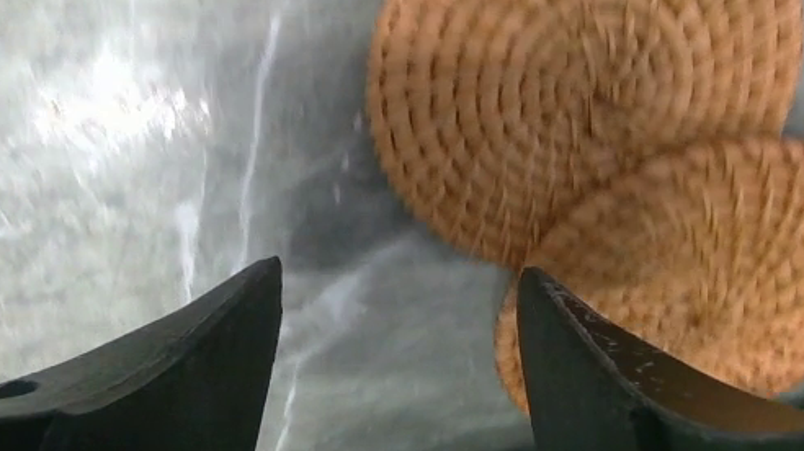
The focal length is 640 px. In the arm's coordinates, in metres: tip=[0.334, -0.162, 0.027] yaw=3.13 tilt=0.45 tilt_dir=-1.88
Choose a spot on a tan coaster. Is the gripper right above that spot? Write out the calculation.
Tan coaster: at (595, 15)
Spot straight below the gripper: (393, 243)
Offset right in the image ≈ 0.043 m
Offset up in the image ≈ 0.059 m
Image right, in the arm's axes = (cos(yaw), sin(yaw)) = (cos(3.13), sin(3.13)) = (-1.000, 0.012)
Image up, in the arm's axes = (-sin(yaw), cos(yaw)) = (-0.012, -1.000)
Move = offset right × image right + offset up × image up = 0.043 × (-1.000, 0.012) + 0.059 × (-0.012, -1.000) = (-0.044, -0.058) m
Goal = tip + move = (0.334, -0.162) + (-0.044, -0.058) = (0.290, -0.220) m
Distance to move = √((-0.044)² + (-0.058)²) = 0.073 m
Lined up (within 0.02 m)? 0.073 ≥ 0.02, so no
